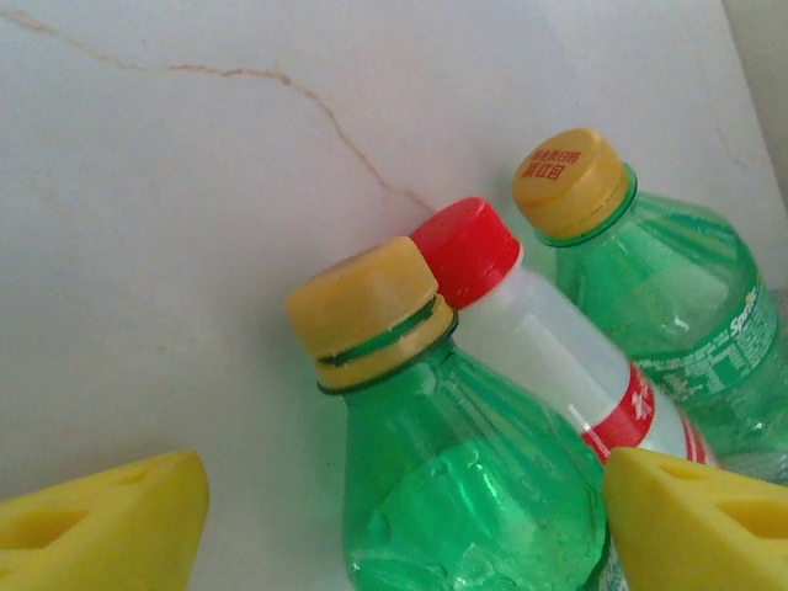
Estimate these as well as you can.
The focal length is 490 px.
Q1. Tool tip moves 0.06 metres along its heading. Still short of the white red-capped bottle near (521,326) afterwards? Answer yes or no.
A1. no

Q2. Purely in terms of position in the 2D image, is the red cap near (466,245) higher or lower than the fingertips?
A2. higher

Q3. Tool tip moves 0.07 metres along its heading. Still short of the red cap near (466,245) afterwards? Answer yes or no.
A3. no

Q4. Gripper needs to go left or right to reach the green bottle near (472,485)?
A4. right

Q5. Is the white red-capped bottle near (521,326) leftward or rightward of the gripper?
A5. right

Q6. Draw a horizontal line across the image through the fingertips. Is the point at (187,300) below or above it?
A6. above

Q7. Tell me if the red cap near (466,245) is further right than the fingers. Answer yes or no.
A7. yes

